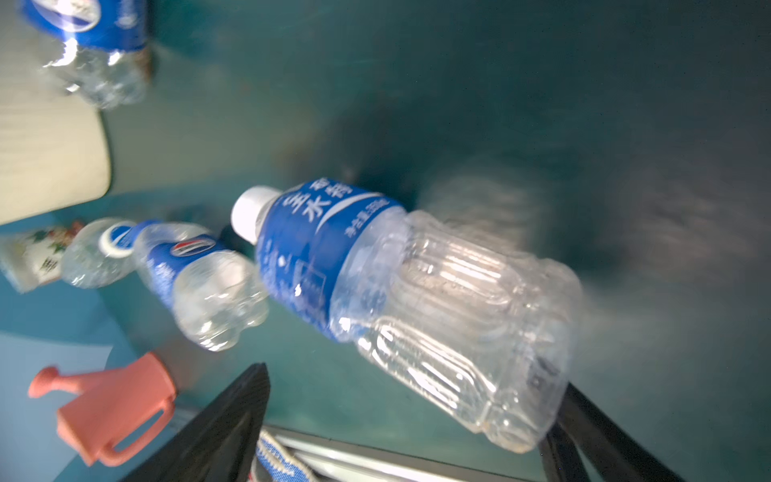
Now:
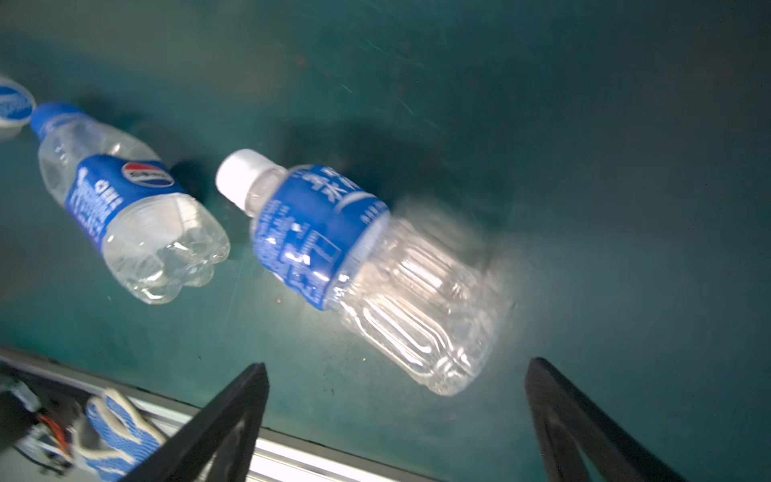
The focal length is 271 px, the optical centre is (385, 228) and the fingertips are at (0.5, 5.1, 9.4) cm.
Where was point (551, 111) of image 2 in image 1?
out of view
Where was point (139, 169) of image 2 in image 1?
[187, 244]
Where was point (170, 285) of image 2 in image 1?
[228, 330]
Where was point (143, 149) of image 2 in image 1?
[194, 229]
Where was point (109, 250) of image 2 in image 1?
[178, 316]
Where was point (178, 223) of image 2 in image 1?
[214, 276]
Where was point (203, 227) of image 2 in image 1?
[237, 272]
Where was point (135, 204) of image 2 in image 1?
[182, 272]
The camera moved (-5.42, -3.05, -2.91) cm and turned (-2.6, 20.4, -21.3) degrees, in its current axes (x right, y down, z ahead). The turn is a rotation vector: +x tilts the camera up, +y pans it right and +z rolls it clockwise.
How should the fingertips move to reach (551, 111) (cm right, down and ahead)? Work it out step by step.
In image 1: out of view, so can't triangulate
Estimated depth ≈ 13.6 cm
Right of the camera ≈ 8.3 cm
Down from the camera ≈ -5.5 cm
Offset = (right, down, depth) - fingertips = (8.3, -5.5, 13.6) - (0.5, 5.1, 9.4) = (7.8, -10.6, 4.2) cm
Between the fingers? no
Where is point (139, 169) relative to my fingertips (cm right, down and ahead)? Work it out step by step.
In image 1: (187, 244)
Lens distortion: small
Corrected for the turn = (187, 244) rotated by (2.6, -20.4, 21.3) degrees = (-9, 106)
Shift in x = -9 - 139 = -148 px
Pixels from centre = -9 - 385 = -394 px
Depth = (focal length · move right - pixels from centre · move ahead) / shift = (271 · (-5.42) - (-394) · (-2.91)) / (-148) = (-1468.82 - 1146.54) / (-148) = -2615.36 / (-148) = 17.7 cm
Right of the camera ≈ -16.1 cm
Down from the camera ≈ -3.6 cm
Offset = (right, down, depth) - fingertips = (-16.1, -3.6, 17.7) - (0.5, 5.1, 9.4) = (-16.6, -8.7, 8.3) cm
Between the fingers? no
